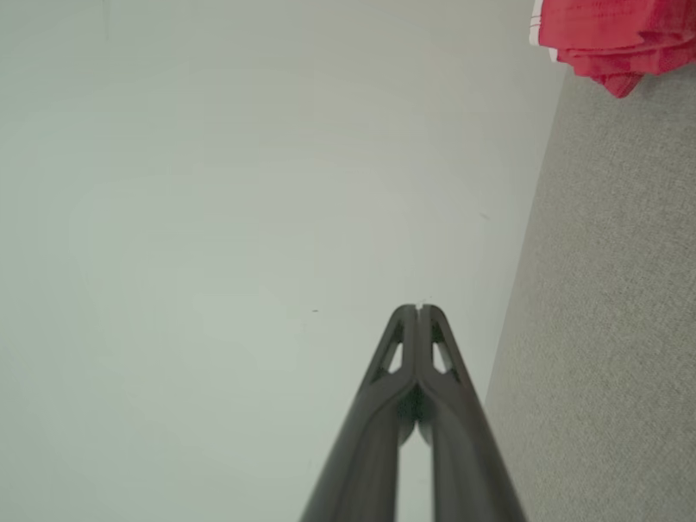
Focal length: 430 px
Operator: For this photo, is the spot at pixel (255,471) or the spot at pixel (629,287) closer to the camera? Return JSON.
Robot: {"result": "spot at pixel (629,287)"}
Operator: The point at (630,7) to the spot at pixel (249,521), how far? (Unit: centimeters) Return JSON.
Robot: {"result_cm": 77.7}
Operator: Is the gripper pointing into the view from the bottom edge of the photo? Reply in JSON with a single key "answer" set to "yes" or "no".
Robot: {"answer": "yes"}
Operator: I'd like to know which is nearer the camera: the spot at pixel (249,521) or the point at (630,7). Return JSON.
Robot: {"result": "point at (630,7)"}
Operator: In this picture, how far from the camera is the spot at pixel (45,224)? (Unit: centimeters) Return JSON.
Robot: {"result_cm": 52.5}
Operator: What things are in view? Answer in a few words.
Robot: a gripper, a red item, a pale smooth surface, a grey textured surface
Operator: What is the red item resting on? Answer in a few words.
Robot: the grey textured surface
